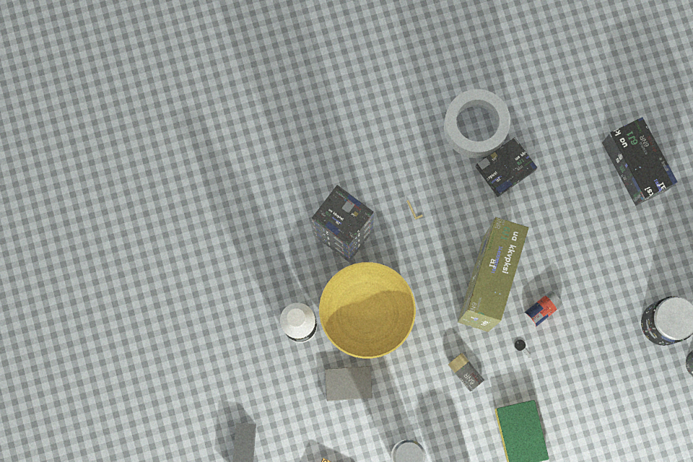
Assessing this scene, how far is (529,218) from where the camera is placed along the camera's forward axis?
2292mm

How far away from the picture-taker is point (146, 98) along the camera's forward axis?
7.659 feet

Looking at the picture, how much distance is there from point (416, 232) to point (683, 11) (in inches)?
24.95

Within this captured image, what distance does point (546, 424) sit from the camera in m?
2.233

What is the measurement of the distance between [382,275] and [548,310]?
0.294m

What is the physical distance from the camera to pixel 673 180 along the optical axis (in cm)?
222.0

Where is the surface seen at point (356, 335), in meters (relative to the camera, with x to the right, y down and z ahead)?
(0.017, 0.182, 2.256)

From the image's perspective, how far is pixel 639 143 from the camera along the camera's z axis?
2231 mm

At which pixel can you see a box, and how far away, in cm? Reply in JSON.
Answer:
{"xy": [348, 383], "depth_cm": 222.8}

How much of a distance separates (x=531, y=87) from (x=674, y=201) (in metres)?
0.325

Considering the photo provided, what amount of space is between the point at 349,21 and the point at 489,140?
342 mm

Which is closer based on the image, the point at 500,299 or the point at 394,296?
the point at 500,299

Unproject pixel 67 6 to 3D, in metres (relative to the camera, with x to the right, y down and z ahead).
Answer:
(-0.511, -0.410, 2.364)

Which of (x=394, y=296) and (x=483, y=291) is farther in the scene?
(x=394, y=296)

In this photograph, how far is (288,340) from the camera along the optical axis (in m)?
2.262

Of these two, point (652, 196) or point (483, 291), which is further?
point (652, 196)

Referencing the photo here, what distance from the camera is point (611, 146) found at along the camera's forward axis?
89.30 inches

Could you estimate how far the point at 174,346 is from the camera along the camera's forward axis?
2262 millimetres

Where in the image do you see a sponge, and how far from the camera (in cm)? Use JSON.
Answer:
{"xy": [521, 432], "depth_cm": 219.3}
